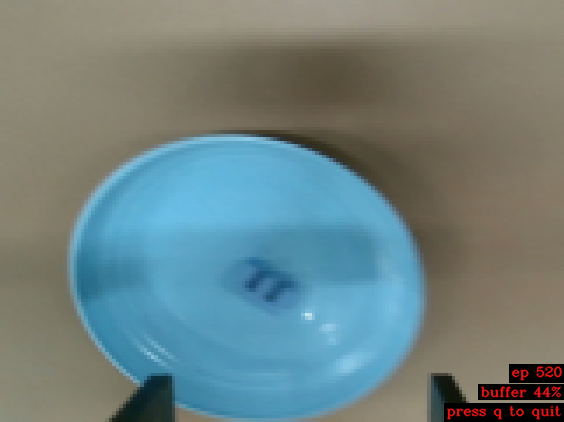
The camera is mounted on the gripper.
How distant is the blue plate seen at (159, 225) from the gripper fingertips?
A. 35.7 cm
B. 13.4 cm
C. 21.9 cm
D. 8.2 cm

B.

